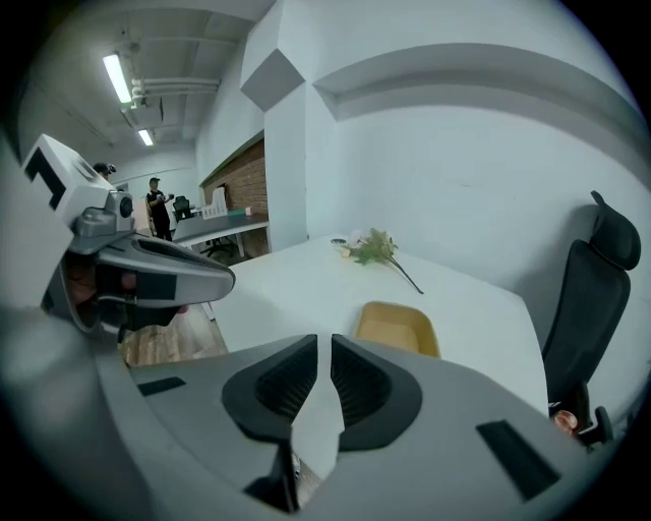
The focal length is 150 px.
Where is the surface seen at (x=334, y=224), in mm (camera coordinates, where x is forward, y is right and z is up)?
(828, 58, 190)

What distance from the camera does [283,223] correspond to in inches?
34.40

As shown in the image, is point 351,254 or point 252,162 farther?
point 252,162

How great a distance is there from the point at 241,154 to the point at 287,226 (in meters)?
1.38

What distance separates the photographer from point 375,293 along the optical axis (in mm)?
346

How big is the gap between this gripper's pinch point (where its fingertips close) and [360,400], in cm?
5.5

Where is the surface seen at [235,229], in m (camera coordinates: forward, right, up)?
(1.076, -0.676, 0.227)

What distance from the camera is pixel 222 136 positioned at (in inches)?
56.70

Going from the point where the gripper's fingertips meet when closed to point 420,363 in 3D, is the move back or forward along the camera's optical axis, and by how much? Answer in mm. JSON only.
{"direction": "back", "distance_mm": 48}

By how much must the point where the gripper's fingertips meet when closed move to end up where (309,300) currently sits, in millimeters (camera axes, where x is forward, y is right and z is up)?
(218, -23, -37)

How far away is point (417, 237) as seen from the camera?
55.2 centimetres

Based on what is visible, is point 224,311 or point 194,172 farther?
point 194,172

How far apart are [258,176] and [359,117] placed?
1.12m

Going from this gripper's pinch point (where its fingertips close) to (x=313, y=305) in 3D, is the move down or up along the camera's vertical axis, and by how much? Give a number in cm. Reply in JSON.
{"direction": "down", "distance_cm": 4.4}

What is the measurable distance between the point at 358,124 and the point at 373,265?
0.63 meters

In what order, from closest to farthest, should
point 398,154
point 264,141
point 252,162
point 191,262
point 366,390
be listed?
1. point 366,390
2. point 191,262
3. point 398,154
4. point 264,141
5. point 252,162

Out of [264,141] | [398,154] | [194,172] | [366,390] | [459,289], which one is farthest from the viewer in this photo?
[194,172]

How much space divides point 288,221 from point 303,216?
0.486 ft

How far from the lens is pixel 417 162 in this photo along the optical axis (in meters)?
0.46

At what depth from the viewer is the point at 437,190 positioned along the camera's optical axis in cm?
44.5

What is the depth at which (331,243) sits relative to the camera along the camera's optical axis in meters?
0.64

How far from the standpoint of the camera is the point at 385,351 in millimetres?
76

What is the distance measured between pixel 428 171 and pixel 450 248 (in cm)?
29.3

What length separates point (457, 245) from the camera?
17.79 inches

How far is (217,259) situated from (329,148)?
7.851 ft

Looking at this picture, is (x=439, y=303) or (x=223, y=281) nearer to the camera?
(x=223, y=281)

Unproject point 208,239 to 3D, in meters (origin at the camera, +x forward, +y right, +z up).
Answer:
(0.957, -0.837, 0.141)
